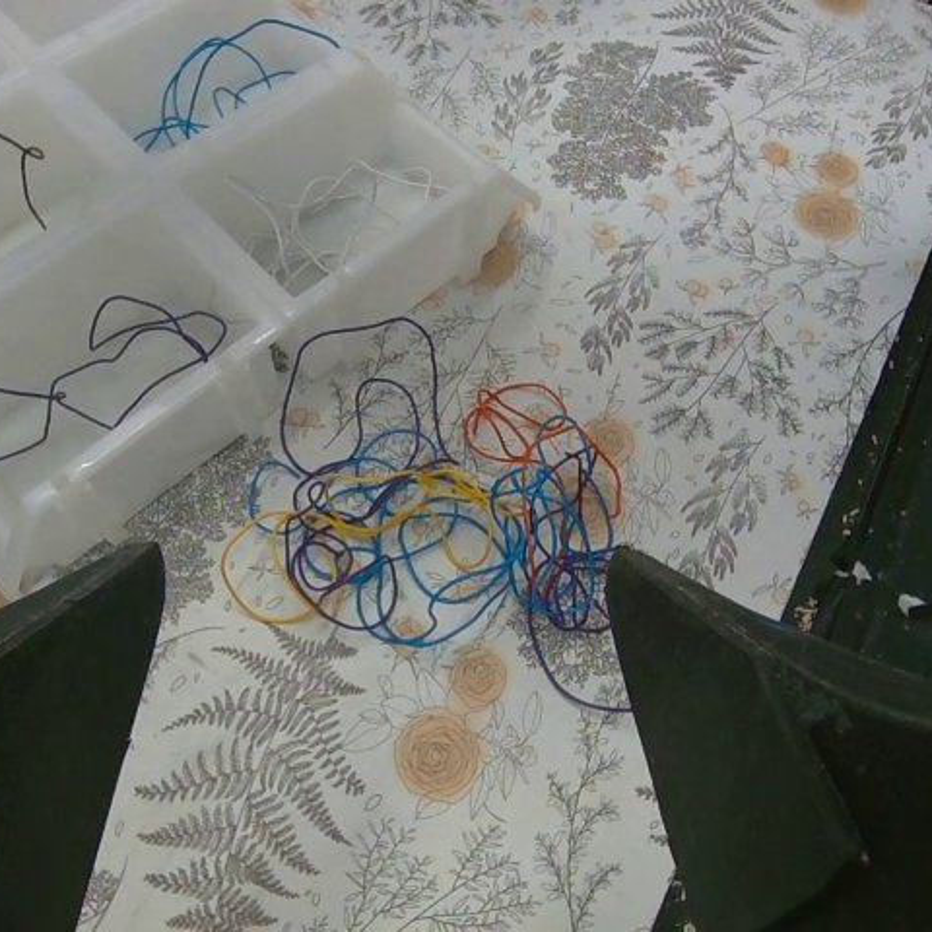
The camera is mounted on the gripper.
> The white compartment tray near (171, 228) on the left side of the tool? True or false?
True.
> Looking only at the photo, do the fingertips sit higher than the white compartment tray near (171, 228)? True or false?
False.
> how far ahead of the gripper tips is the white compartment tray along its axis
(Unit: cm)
25.9 centimetres.
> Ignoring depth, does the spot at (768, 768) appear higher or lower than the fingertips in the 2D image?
Lower.
